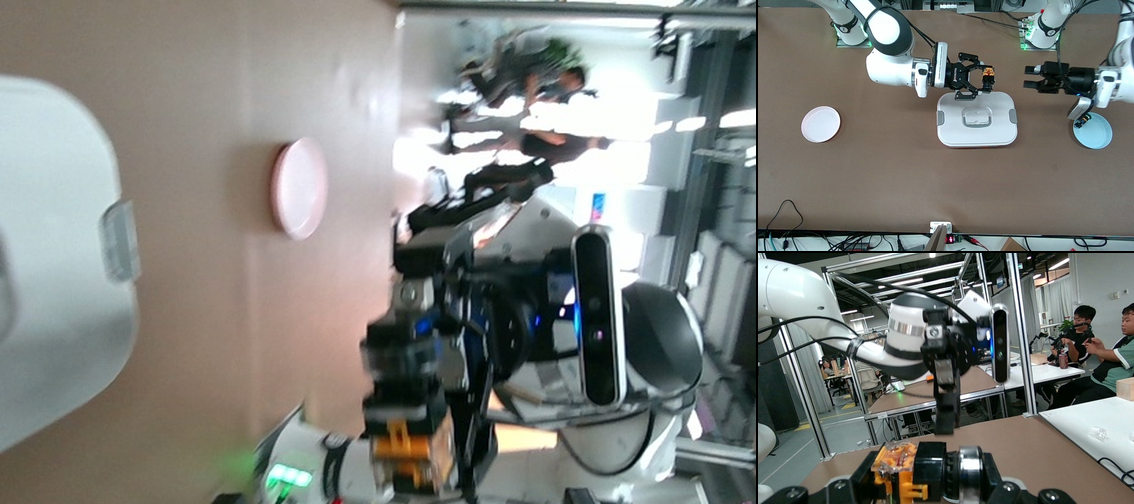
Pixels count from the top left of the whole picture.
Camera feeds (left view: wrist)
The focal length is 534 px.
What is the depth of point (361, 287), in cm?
150.8
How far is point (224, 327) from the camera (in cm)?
87.6
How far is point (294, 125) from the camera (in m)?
1.02
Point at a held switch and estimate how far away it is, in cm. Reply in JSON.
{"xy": [409, 447], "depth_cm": 25.0}
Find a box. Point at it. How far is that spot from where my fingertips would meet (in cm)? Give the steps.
Where the fingertips would meet: at (409, 500), depth ≈ 16.4 cm
Box: at (55, 308), depth ≈ 39.5 cm
Ahead = object depth - fingertip depth = 39.5 - 16.4 = 23.1 cm
Right of the fingertips ≈ -28.1 cm
Down from the fingertips ≈ -5.5 cm
Straight-line distance = sqrt(ahead^2 + right^2 + down^2) = sqrt(23.1^2 + (-28.1)^2 + (-5.5)^2) = 36.8 cm
